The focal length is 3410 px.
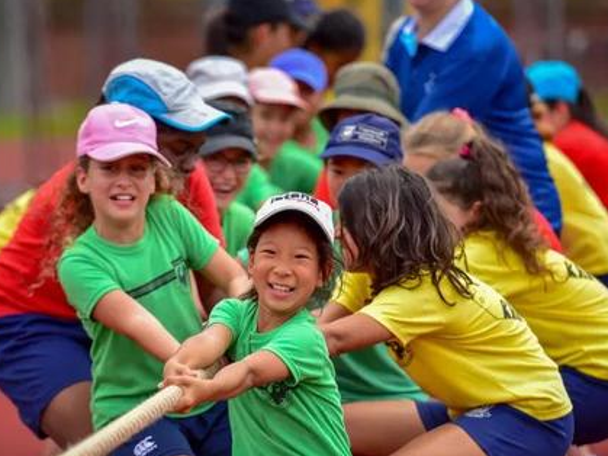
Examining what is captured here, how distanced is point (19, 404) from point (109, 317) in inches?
51.8

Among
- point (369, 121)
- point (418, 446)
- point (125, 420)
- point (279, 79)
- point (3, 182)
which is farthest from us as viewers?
point (3, 182)

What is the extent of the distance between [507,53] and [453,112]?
1332mm

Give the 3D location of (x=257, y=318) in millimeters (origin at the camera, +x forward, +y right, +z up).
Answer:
(9311, -127, -248)

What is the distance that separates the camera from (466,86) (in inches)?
518

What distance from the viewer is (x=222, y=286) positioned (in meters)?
10.7

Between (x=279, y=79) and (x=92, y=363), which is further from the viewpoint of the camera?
(x=279, y=79)

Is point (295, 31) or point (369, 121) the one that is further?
point (295, 31)

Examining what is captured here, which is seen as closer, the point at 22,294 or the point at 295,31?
the point at 22,294

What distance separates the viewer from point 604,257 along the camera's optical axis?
1432 cm

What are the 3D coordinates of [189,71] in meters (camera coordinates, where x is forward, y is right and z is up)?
(13.65, -0.46, 0.62)

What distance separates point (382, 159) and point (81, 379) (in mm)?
1480

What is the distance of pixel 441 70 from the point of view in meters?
13.3

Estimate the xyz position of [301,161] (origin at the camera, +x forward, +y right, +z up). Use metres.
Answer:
(14.74, -0.01, 0.29)

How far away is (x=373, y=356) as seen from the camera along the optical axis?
458 inches

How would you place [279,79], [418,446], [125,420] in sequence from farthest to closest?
[279,79] > [418,446] > [125,420]

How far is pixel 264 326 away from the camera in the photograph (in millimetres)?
9264

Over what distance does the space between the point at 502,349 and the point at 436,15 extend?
3.62 metres

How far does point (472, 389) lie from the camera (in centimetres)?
1014

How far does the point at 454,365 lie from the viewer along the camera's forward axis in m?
10.1

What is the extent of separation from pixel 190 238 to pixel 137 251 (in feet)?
1.19

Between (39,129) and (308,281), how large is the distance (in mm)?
22544

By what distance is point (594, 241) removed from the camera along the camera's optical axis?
14312mm
